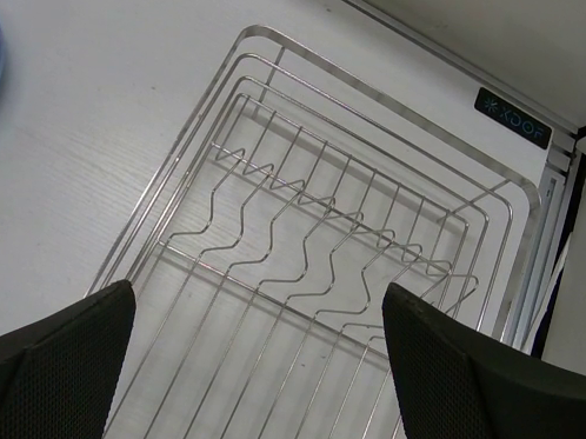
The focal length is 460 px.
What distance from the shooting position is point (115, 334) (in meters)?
0.130

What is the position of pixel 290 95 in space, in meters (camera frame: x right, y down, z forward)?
(-0.004, -0.131, 0.496)

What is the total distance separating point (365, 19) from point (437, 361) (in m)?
0.524

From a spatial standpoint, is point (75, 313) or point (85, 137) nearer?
point (75, 313)

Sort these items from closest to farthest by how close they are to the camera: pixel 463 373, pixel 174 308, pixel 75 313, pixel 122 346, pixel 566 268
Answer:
1. pixel 463 373
2. pixel 75 313
3. pixel 122 346
4. pixel 174 308
5. pixel 566 268

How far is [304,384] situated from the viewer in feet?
1.414

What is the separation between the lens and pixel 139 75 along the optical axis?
1.510 ft

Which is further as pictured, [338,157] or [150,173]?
[338,157]

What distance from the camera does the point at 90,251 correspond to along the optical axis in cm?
40.9

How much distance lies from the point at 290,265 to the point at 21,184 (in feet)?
0.847

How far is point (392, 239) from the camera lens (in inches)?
19.13

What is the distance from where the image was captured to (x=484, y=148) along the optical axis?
21.81 inches

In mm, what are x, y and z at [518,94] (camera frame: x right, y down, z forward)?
(280, -155, 588)

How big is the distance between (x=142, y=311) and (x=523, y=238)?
14.07 inches

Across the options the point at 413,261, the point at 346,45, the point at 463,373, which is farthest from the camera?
the point at 346,45

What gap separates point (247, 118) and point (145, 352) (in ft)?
0.822

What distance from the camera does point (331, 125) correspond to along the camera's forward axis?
50.1 centimetres

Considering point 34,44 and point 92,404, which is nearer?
point 92,404

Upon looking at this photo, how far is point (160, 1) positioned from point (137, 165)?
0.597 ft

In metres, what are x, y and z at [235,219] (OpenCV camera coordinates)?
(-0.056, 0.000, 0.450)

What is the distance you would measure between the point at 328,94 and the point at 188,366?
0.315 m

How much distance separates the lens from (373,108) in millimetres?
519

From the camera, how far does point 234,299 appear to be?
43.3 cm
